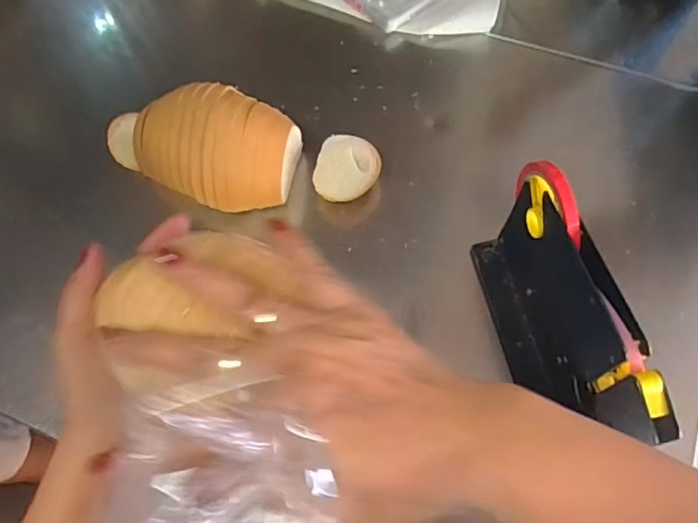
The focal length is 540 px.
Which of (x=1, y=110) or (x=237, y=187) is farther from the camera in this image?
(x=1, y=110)

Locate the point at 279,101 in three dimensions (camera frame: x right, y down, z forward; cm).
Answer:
(-8.0, -18.3, 61.7)

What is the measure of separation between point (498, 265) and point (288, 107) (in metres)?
0.294

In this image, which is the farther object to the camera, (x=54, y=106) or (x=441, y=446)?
(x=54, y=106)

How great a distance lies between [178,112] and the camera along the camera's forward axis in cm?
52.1

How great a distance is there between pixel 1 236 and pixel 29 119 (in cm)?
25.2

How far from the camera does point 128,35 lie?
1274 millimetres

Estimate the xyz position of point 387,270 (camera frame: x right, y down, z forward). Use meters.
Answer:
(0.039, 0.009, 0.539)

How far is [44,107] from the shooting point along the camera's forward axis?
1.122 metres

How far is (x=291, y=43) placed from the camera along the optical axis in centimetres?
66.0

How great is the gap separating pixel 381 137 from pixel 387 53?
12.7 cm

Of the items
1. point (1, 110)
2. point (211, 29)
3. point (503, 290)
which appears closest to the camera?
point (503, 290)

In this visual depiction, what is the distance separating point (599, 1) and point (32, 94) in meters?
1.037

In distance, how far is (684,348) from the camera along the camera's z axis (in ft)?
1.617

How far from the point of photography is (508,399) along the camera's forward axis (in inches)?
8.21

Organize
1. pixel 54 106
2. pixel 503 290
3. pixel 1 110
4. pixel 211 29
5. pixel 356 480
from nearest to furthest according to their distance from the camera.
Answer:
pixel 356 480, pixel 503 290, pixel 1 110, pixel 54 106, pixel 211 29

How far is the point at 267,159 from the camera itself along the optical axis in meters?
0.511

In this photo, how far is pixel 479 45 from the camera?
0.657 m

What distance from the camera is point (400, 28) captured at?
64.8 centimetres

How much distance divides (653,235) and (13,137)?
44.71 inches

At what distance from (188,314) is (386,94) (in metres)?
0.452

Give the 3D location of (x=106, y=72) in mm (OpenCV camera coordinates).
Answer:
(-562, -439, 1250)

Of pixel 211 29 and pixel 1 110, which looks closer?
pixel 1 110
